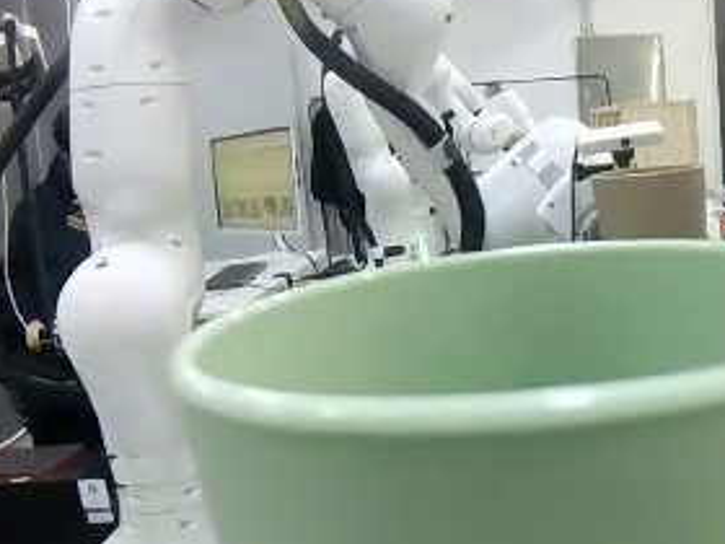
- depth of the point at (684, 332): 11.2 centimetres.
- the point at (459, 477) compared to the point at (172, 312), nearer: The point at (459, 477).
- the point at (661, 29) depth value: 598.1 centimetres.
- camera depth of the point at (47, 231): 313.7 centimetres.
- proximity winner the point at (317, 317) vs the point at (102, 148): The point at (317, 317).
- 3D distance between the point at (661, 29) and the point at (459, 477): 647.3 centimetres.
